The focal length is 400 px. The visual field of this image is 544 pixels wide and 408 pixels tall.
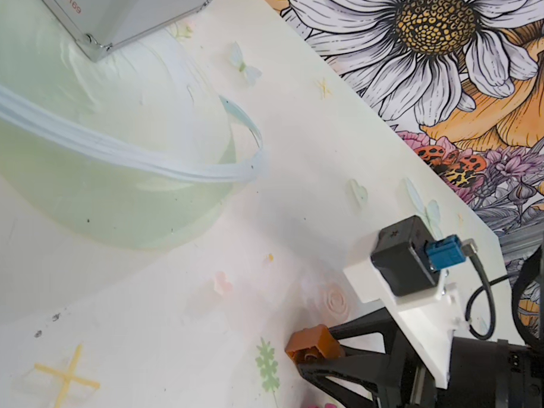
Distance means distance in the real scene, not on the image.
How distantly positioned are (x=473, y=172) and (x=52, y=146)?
0.71 m

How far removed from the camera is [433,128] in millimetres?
666

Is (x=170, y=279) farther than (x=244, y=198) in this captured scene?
No

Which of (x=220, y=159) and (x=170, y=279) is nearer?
(x=170, y=279)

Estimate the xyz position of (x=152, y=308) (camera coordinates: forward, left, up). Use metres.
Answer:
(0.240, 0.073, -0.060)

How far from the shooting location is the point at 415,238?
229mm

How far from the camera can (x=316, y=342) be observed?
297mm

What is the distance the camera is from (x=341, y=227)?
431mm

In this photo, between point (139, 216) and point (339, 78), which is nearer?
point (139, 216)

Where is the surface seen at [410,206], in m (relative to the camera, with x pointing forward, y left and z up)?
(0.590, -0.202, -0.004)

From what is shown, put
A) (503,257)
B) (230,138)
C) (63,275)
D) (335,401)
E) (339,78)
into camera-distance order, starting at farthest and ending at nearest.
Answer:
(503,257) > (339,78) > (230,138) > (335,401) > (63,275)

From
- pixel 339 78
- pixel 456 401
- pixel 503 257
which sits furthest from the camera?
pixel 503 257

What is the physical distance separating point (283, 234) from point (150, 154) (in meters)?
0.13

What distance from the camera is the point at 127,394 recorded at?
210mm

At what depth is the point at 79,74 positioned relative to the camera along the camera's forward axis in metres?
0.27

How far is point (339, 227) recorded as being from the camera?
42.9 cm

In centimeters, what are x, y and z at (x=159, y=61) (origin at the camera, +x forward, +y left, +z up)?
(32.9, 9.1, 10.5)

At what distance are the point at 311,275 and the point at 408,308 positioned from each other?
0.14 meters

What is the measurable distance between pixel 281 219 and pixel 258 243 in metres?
0.04

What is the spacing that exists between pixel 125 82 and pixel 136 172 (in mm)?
67

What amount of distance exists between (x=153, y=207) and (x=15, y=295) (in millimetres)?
99

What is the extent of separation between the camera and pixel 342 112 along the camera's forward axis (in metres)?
0.54

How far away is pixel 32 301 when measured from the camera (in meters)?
0.20
